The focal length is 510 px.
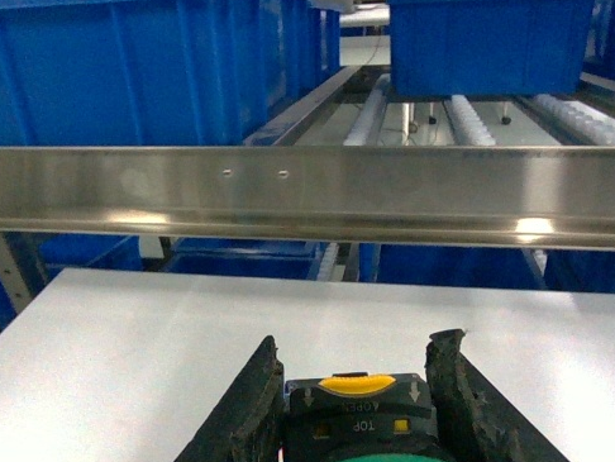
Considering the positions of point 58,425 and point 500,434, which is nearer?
point 500,434

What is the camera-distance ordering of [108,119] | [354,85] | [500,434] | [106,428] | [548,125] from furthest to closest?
[354,85], [548,125], [108,119], [106,428], [500,434]

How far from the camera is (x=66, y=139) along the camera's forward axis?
21.20 inches

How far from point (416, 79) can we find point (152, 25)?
0.56 metres

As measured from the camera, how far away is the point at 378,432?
83 mm

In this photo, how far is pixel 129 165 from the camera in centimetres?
50.3

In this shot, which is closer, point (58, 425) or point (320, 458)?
point (320, 458)

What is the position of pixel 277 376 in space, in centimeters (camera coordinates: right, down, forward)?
(-0.5, 2.4, 8.3)

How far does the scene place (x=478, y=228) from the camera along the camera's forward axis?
475 mm

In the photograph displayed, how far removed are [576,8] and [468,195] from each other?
0.56 meters

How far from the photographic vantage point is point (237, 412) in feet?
0.24

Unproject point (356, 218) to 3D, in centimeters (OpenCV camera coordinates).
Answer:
(4.7, -1.2, 49.4)

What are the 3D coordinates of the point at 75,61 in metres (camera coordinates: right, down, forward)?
(-0.225, -0.165, 0.493)

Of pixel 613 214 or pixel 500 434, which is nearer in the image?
pixel 500 434

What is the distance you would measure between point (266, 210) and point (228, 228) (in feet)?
0.15

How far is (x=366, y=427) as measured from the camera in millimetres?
83

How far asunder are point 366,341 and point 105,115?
346 mm

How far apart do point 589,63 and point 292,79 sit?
0.65 meters

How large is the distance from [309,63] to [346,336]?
0.55m

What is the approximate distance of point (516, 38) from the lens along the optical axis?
2.792 feet

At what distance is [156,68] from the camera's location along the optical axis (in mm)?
482

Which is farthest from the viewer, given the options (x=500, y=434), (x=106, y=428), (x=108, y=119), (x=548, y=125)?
(x=548, y=125)

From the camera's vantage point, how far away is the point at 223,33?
0.48 meters
